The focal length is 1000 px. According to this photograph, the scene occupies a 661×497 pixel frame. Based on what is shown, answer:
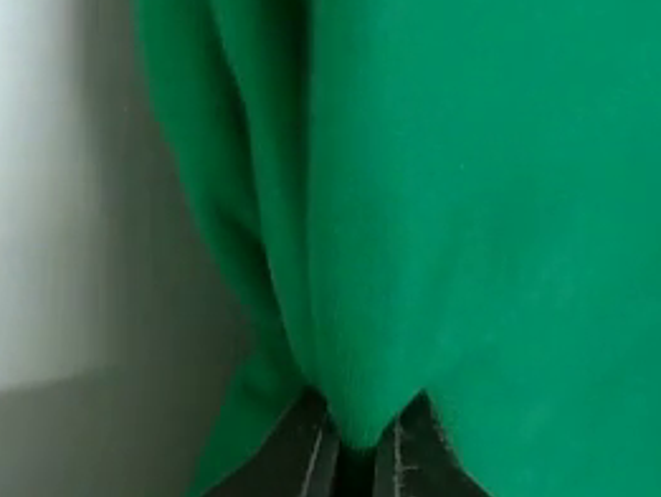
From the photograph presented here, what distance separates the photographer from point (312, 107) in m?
0.156

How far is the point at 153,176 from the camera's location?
176mm

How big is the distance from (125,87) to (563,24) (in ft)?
0.320

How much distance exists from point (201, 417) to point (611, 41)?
0.415 feet

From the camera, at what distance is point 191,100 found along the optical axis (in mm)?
153

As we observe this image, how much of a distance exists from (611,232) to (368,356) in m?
0.130

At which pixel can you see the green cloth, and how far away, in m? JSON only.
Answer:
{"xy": [474, 161], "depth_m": 0.195}

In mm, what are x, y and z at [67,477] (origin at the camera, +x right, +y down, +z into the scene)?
(-46, 40, 175)

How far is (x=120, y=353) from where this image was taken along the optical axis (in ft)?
0.584

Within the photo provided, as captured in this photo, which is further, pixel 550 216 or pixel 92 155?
pixel 550 216

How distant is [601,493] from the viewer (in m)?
0.266

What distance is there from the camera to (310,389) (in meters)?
0.138

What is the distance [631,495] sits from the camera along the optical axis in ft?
0.921

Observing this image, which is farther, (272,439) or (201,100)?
(201,100)

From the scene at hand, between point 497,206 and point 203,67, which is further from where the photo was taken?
point 497,206

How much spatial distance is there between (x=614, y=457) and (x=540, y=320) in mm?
67

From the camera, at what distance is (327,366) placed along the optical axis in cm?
13.7

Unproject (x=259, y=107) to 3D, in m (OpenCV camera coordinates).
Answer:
(-0.010, -0.021, 0.151)
